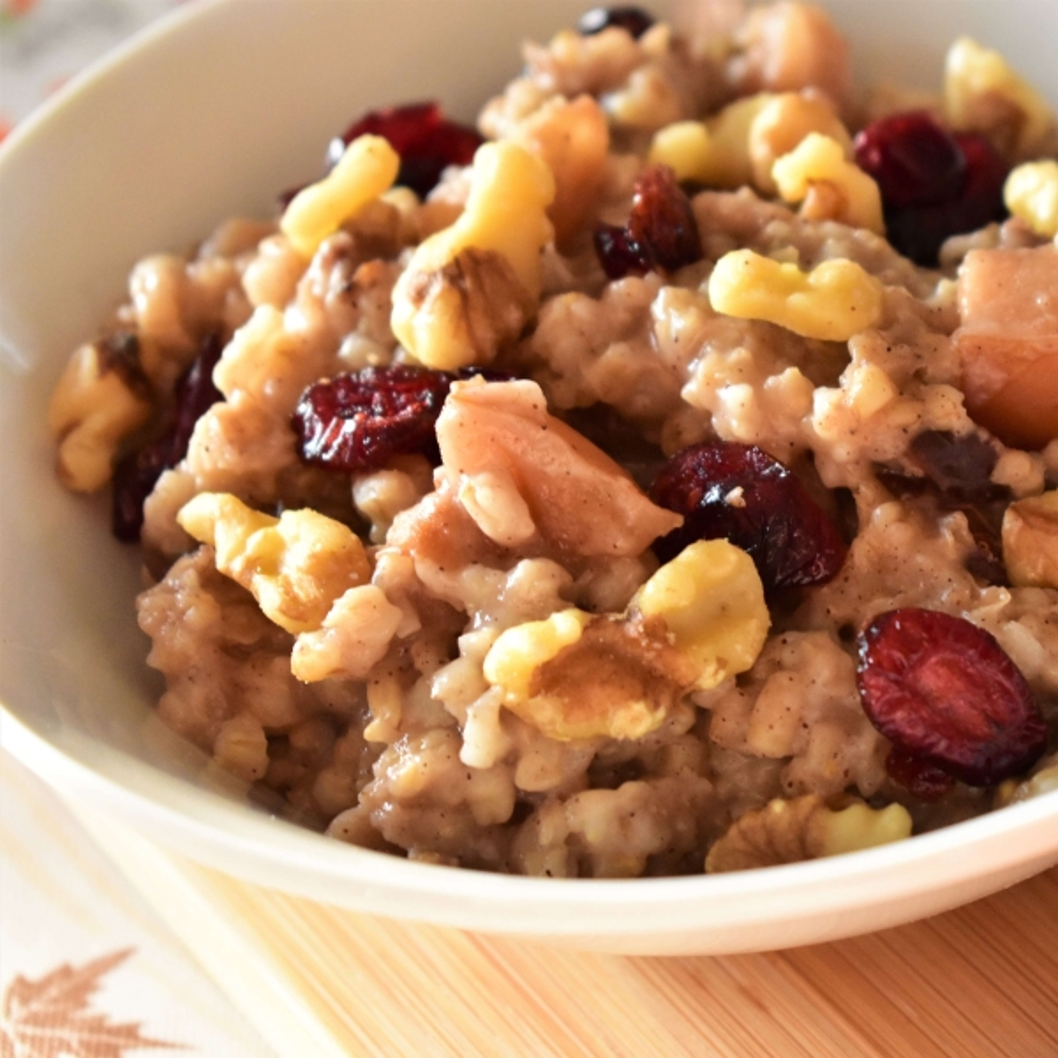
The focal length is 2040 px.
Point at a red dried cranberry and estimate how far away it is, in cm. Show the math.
Position in the image: (164, 445)
Endpoints: (113, 533), (221, 341)
Span in the image = sqrt((221 - 113)^2 + (533 - 341)^2) = 220 px
Physical span: about 1.8 cm
Distance from the camera = focal length * physical span / span in the image = 2040 * 1.8 / 220 = 16.7 cm
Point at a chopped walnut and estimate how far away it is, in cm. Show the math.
Position in the image: (478, 265)
Endpoints: (429, 365), (533, 156)
Span in the image = sqrt((533 - 429)^2 + (365 - 156)^2) = 233 px
Physical span: about 1.7 cm
Distance from the camera = focal length * physical span / span in the image = 2040 * 1.7 / 233 = 14.9 cm
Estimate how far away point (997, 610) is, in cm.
13.8
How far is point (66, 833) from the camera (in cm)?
16.3
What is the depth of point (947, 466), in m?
0.14
